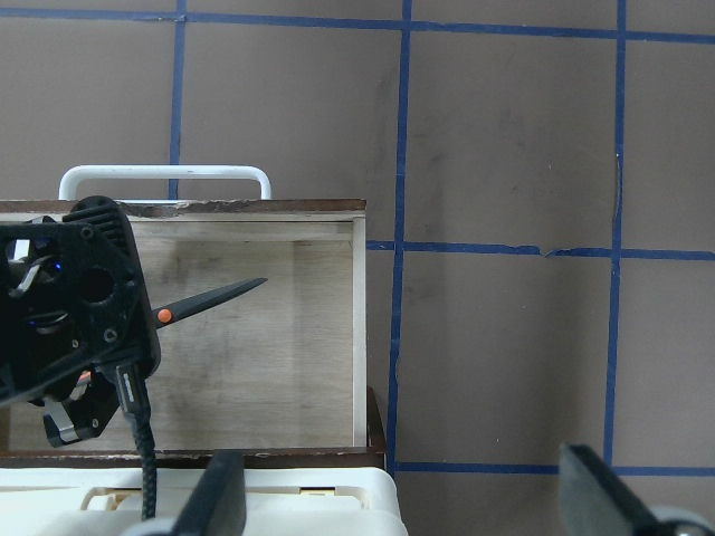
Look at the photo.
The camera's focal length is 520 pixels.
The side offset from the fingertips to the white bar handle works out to 24 centimeters left.
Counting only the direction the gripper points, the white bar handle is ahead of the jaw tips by 26 centimeters.
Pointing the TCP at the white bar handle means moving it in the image up.
